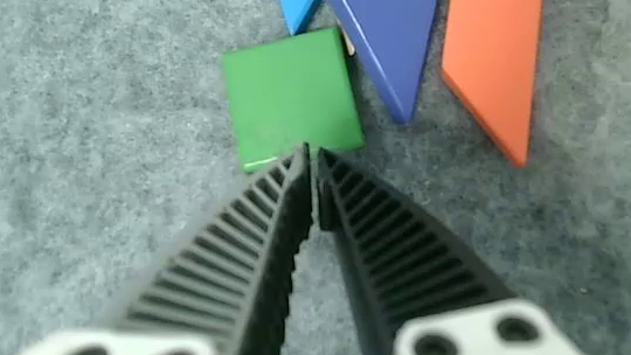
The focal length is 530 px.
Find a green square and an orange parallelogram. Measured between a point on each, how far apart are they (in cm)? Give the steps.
Green square: at (289, 84), depth ≈ 14.2 cm
Orange parallelogram: at (489, 61), depth ≈ 14.3 cm
Offset across the image ≈ 5.4 cm
Depth offset = 14.3 - 14.2 = 0.1 cm
Straight-line distance = √(offset across the image² + depth offset²) = √(5.4² + 0.1²) = 5.4 cm
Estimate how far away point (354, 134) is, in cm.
13.8
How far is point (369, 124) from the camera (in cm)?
15.3
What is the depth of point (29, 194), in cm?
16.0
